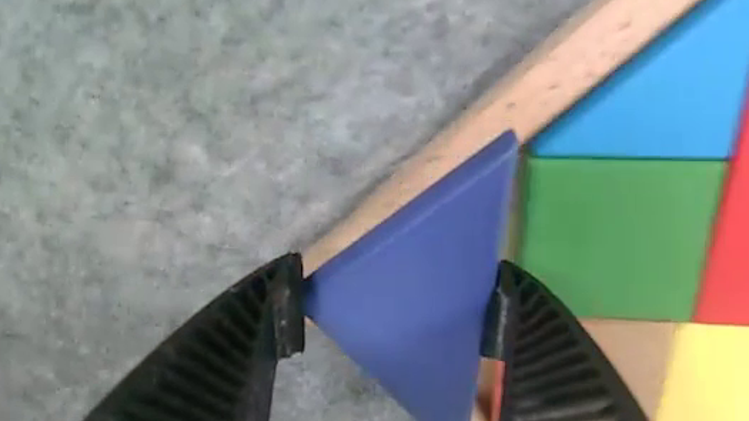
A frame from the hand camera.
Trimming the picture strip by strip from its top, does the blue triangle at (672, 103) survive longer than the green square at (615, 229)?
No
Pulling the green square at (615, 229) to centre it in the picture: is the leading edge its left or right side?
Left
